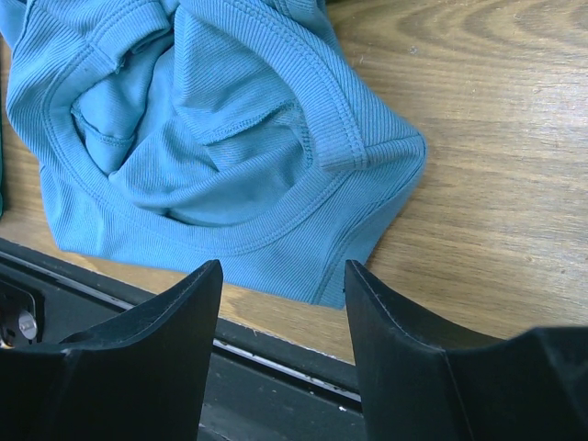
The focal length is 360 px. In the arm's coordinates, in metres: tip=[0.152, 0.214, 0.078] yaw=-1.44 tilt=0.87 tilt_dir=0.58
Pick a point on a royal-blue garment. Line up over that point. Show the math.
Royal-blue garment: pixel (198, 130)
Spot straight below the gripper: (328, 250)
Offset right in the picture ~ -0.078 m
Offset up in the picture ~ 0.067 m
Picture right, in the arm's axes = (cos(yaw), sin(yaw)) = (cos(-1.44), sin(-1.44)) = (0.130, -0.991)
Picture up, in the arm's axes = (-sin(yaw), cos(yaw)) = (0.991, 0.130)
Move = offset right * picture right + offset up * picture up = -0.078 * (0.130, -0.991) + 0.067 * (0.991, 0.130) = (0.056, 0.086) m
Target = tip + move = (0.152, 0.214) + (0.056, 0.086) = (0.208, 0.300) m
Distance to move = sqrt(0.056**2 + 0.086**2) = 0.103 m
Lined up before the move (within 0.02 m)? 0.103 >= 0.02, so no
